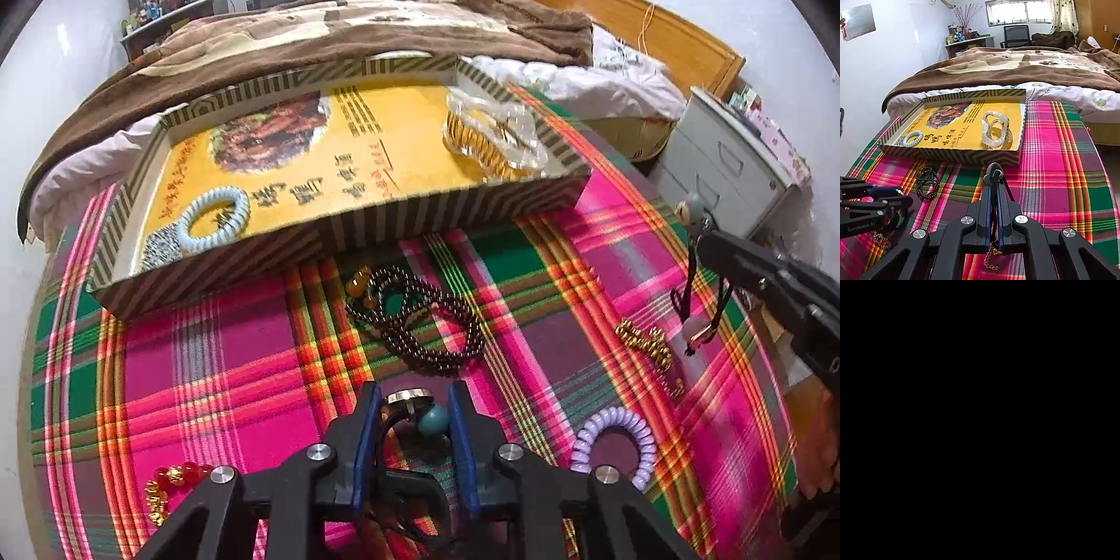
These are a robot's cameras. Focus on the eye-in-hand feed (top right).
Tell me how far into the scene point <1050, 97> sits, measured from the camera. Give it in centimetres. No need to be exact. 53
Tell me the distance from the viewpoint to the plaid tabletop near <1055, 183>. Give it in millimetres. 188
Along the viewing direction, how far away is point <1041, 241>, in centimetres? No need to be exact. 6
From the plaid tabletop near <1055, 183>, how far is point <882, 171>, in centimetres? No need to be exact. 33
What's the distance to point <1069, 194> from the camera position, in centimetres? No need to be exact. 17
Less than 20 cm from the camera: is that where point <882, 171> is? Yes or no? no
